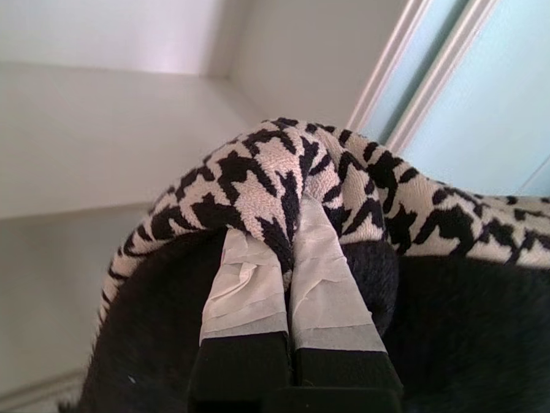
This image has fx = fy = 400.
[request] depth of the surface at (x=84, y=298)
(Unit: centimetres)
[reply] I'd say 89.4 centimetres.
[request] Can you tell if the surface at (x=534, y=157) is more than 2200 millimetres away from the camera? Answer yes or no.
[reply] No
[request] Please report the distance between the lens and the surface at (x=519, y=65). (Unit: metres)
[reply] About 0.696 metres.
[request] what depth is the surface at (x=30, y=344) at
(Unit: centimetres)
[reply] About 83.0 centimetres.
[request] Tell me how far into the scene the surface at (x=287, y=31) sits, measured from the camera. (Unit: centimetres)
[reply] Maybe 84.9 centimetres.
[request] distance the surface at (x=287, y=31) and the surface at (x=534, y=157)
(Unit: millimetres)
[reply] About 709 millimetres, straight-line.
